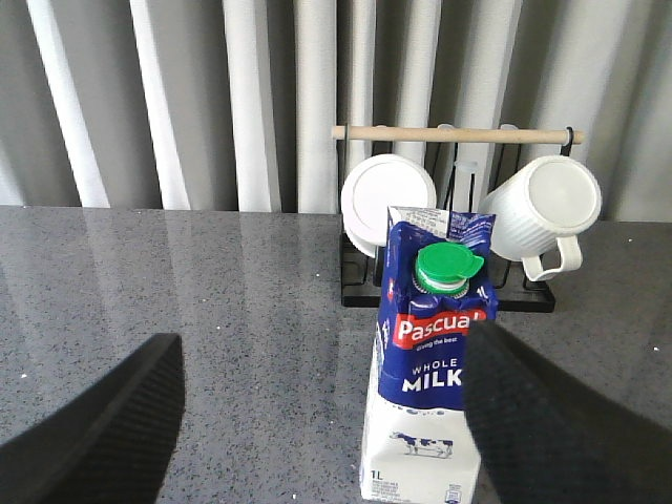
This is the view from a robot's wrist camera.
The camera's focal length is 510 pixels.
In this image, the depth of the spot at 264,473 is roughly 38.2 cm.
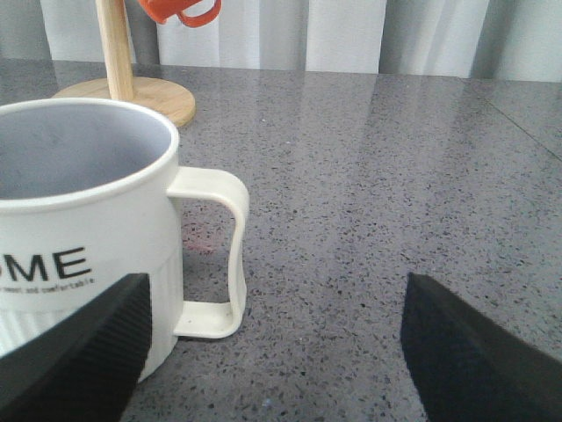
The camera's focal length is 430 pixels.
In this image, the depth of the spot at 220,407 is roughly 17.3 cm.
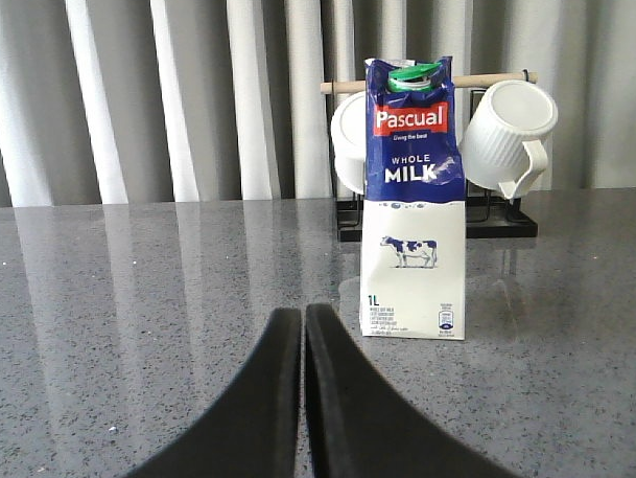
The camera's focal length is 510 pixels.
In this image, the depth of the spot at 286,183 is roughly 79.2 cm.
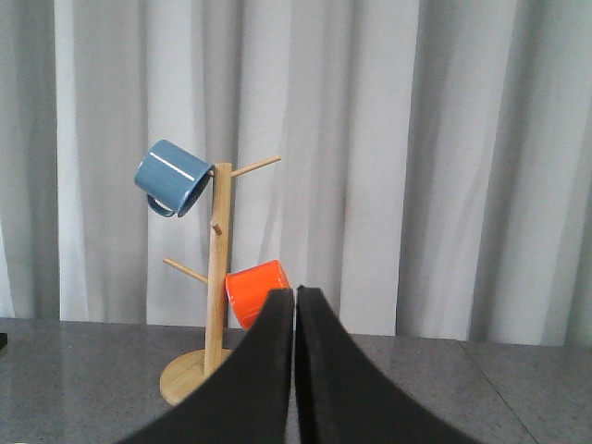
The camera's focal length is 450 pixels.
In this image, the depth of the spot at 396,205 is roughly 70.1 cm.
